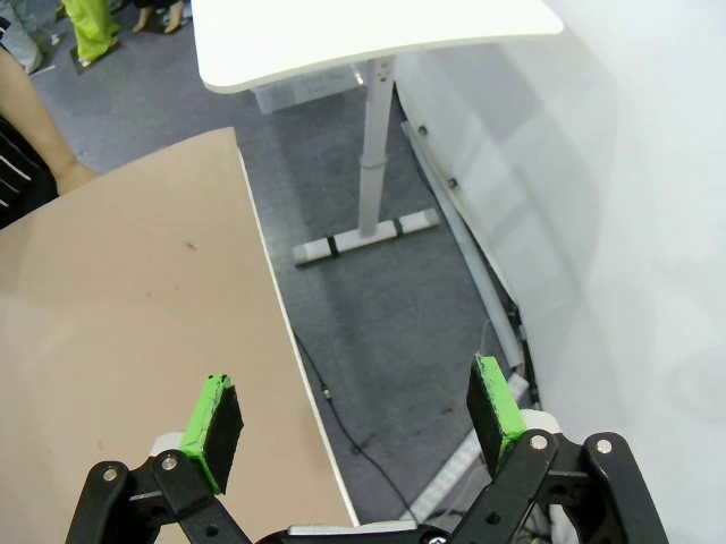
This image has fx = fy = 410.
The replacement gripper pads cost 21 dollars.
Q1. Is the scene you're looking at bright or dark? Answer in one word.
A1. Bright

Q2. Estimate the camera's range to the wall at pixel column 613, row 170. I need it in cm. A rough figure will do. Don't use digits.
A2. sixty-eight centimetres

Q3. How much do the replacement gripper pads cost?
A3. 21 dollars

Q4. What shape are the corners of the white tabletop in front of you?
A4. The corners of the white tabletop are rounded.

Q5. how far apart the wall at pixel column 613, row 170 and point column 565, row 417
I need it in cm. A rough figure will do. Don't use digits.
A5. seventy-eight centimetres

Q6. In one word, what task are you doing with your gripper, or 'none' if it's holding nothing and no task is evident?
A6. None

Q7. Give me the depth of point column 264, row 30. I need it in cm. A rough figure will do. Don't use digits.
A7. fifty-four centimetres

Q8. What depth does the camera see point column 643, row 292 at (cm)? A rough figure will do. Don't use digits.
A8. sixty-nine centimetres

